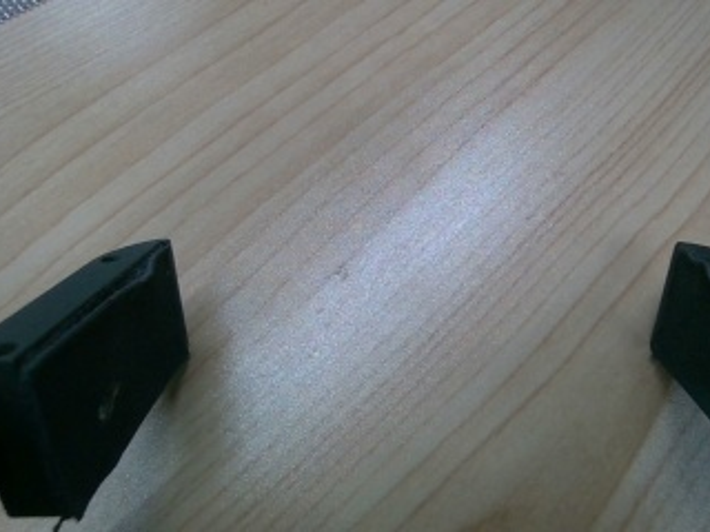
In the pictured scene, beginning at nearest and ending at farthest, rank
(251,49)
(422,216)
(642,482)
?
(642,482), (422,216), (251,49)

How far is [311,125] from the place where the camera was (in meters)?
0.119

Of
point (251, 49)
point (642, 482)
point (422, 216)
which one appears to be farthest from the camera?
point (251, 49)

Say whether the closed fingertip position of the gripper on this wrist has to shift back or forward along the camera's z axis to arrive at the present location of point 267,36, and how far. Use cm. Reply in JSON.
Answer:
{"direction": "forward", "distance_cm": 2.3}

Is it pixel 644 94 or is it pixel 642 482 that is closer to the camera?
pixel 642 482

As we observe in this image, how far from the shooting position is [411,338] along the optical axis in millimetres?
97

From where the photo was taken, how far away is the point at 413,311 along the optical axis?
99mm

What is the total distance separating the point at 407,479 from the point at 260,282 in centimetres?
4.9

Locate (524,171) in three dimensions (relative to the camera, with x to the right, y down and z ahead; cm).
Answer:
(4.0, -2.2, 11.1)

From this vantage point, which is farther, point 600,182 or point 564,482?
point 600,182

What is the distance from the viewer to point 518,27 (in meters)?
0.129

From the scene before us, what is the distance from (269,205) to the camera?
0.363ft

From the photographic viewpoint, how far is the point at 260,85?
4.89 inches

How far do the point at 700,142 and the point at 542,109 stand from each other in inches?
1.54

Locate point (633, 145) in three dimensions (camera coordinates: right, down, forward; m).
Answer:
(0.068, -0.030, 0.113)

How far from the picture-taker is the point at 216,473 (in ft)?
0.294

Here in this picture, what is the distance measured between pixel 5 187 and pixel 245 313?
65 mm

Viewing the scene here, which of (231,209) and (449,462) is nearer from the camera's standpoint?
(449,462)

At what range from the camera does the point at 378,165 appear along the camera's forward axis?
0.113 metres

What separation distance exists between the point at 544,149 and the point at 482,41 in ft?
0.122

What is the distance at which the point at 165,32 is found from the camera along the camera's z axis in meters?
0.132

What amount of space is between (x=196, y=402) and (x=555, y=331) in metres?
0.073

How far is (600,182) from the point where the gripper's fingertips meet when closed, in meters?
0.048

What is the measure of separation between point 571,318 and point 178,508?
0.083 m

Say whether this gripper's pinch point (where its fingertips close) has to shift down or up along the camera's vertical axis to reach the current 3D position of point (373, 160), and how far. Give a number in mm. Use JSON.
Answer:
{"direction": "up", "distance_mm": 20}

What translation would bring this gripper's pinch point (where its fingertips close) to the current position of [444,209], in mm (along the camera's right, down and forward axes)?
(8, -8, 1)

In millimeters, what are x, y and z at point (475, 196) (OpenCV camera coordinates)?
(28, -16, 109)
